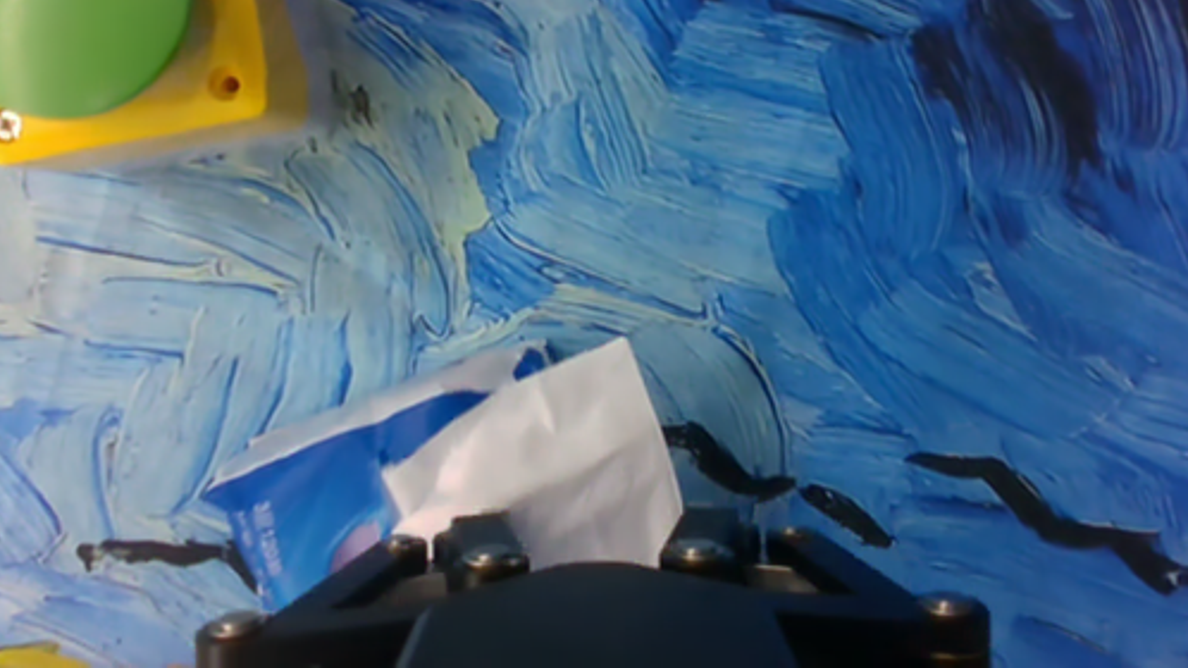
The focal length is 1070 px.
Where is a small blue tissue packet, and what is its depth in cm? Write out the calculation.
Pixel: (301, 497)
Edges: (239, 545), (519, 347)
Apparent size = sqrt((519 - 239)^2 + (545 - 347)^2) = 343 px
True size ≈ 8.4 cm
Depth = focal length * true size / apparent size = 1070 * 8.4 / 343 = 26.2 cm
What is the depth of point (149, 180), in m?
0.315
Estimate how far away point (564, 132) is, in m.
0.314
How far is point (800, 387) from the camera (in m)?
0.313
